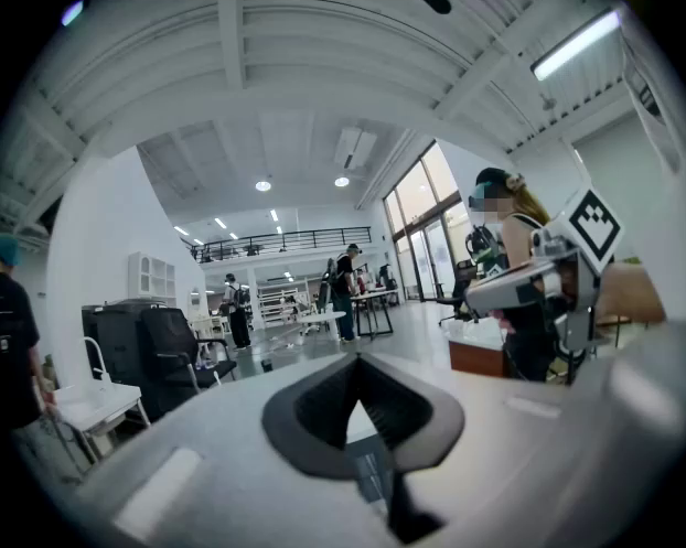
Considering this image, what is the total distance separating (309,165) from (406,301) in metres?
6.482

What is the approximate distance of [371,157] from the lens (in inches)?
215.19

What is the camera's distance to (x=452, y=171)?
3.014 m

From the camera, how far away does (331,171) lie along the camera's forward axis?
6.069m

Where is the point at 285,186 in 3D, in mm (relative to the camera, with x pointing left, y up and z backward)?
(2532, 3747, -6519)

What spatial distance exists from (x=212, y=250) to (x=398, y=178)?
26.870 feet

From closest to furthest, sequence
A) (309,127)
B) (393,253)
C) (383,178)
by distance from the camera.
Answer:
(309,127), (383,178), (393,253)

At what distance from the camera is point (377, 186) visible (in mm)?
5931

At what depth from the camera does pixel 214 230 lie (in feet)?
23.560

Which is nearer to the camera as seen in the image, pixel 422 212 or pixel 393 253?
pixel 422 212

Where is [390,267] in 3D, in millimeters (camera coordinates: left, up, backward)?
(-1886, 260, -6354)

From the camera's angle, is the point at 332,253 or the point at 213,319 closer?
the point at 213,319

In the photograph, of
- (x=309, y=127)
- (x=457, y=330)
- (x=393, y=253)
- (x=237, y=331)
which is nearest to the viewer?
(x=457, y=330)

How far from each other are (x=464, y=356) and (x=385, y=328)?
2398 millimetres

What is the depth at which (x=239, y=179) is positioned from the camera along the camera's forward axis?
5.595 meters

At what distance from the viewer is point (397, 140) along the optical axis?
413.3 cm

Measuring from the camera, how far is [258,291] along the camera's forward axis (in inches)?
247.80

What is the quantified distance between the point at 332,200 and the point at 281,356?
21.592 feet

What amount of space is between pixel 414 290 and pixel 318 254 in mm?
3980

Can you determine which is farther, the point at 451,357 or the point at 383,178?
the point at 383,178

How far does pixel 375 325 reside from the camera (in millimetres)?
3379

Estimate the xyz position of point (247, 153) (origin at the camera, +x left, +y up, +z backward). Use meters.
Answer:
(3.399, 4.178, -4.650)

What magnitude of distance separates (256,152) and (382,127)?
4343 mm
